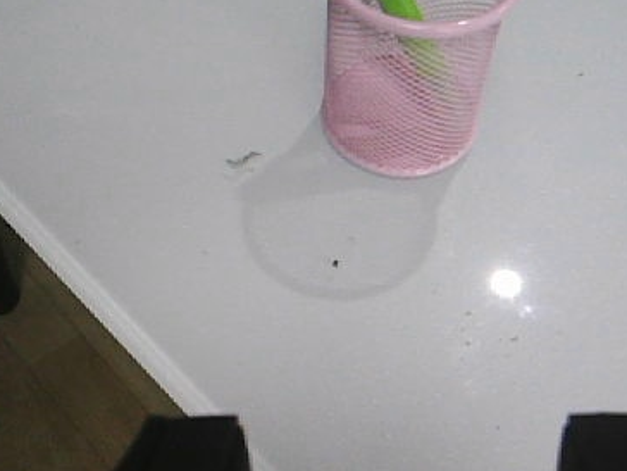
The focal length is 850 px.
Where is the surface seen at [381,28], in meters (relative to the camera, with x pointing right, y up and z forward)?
(0.028, 0.084, 0.344)

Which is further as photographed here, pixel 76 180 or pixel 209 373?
pixel 76 180

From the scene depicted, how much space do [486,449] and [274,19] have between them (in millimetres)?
270

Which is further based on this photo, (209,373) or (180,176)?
(180,176)

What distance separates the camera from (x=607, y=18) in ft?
1.617

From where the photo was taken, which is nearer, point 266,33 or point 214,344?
point 214,344

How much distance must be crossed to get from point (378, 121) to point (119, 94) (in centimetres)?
14.4

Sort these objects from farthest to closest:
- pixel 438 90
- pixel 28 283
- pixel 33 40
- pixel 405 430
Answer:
pixel 28 283 → pixel 33 40 → pixel 438 90 → pixel 405 430

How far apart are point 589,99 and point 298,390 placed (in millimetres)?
231

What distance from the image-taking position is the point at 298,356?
14.51 inches

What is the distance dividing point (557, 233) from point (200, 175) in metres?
0.177

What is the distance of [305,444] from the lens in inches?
13.65

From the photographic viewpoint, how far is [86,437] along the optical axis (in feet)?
3.655

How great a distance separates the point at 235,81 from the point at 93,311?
0.487ft

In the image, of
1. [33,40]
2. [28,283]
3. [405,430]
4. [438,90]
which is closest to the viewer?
[405,430]

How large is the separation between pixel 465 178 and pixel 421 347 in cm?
9.9

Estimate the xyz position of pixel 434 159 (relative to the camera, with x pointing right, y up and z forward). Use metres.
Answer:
(0.060, 0.038, 0.416)

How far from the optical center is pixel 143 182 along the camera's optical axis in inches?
16.56

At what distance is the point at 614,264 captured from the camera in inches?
15.59

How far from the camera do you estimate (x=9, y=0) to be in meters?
0.490

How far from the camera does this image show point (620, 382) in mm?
362

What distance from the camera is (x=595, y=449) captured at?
0.100m

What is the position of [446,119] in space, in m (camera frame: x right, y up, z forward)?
(0.063, 0.054, 0.395)
